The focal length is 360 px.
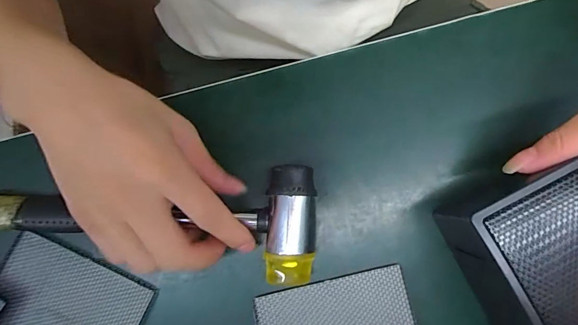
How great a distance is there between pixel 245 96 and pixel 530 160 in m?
0.204

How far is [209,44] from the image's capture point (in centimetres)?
45.0

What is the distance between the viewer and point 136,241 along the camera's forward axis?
22.0cm

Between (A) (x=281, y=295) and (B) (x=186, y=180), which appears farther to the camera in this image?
(A) (x=281, y=295)

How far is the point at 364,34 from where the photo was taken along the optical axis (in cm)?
44.1

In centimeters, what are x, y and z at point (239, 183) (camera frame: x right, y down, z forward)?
(-3.5, 1.5, 26.6)

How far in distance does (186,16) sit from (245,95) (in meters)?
0.223

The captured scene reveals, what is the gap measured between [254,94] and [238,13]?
13.8 cm

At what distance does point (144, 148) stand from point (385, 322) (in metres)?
0.201

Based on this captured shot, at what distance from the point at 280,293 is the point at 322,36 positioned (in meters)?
0.298

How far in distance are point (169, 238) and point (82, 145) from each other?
0.237ft

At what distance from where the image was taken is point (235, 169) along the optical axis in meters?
0.280

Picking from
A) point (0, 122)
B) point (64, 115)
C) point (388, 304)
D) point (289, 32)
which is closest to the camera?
point (64, 115)

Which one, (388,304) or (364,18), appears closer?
(388,304)

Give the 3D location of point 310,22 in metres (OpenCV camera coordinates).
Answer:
(0.026, -0.163, 0.415)

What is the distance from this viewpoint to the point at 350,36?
17.26 inches

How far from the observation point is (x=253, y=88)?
29.0 centimetres

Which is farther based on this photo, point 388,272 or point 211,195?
point 388,272

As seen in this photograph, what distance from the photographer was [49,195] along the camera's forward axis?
27.6 centimetres

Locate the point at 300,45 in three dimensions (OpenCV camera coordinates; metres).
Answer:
(0.015, -0.139, 0.427)

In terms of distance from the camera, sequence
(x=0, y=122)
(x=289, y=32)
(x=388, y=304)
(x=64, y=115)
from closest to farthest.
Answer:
(x=64, y=115) → (x=388, y=304) → (x=289, y=32) → (x=0, y=122)

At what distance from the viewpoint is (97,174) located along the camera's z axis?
0.216 meters

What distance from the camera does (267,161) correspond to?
0.286 metres
